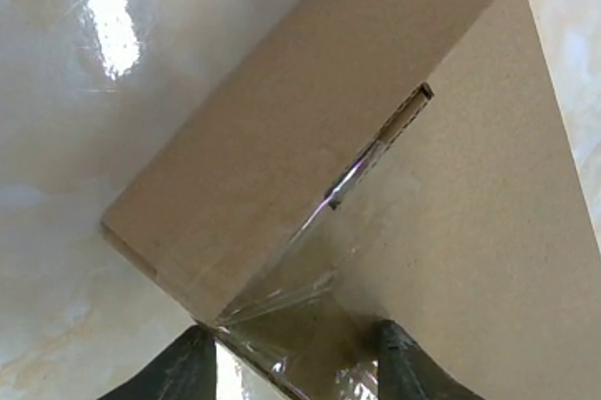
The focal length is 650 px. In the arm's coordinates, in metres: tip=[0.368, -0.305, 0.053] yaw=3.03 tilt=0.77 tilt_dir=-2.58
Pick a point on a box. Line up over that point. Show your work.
Box: pixel (375, 172)
Where the gripper would land: (294, 341)
Gap right in the image ~ 0.007 m
Gap up in the image ~ 0.042 m
Image right, in the arm's axes = (cos(yaw), sin(yaw)) = (cos(3.03), sin(3.03)) = (-0.994, 0.111)
Image up, in the arm's axes = (-sin(yaw), cos(yaw)) = (-0.111, -0.994)
Move = gap right * image right + gap up * image up = 0.007 * (-0.994, 0.111) + 0.042 * (-0.111, -0.994) = (-0.012, -0.041) m
New position = tip + move = (0.368, -0.305) + (-0.012, -0.041) = (0.356, -0.346) m
Length of the move = sqrt((-0.012)**2 + (-0.041)**2) = 0.043 m
Lined up to begin with (within 0.02 m)? 0.043 >= 0.02, so no
